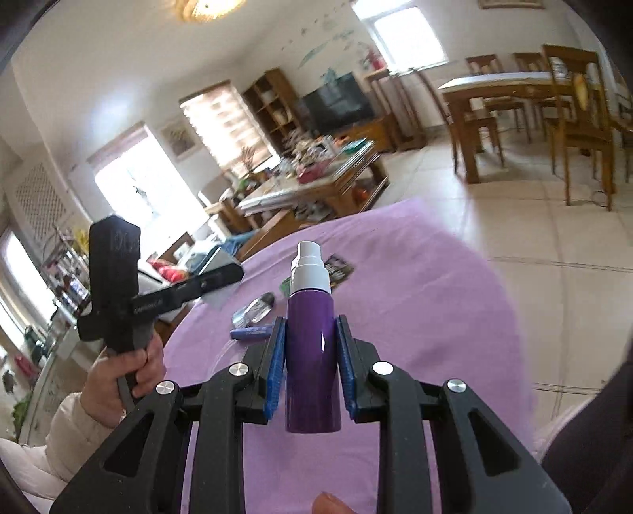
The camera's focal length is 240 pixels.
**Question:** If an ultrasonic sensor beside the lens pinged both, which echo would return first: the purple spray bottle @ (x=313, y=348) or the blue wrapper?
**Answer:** The purple spray bottle.

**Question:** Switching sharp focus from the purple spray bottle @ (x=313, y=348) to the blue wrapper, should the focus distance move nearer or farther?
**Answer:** Farther.

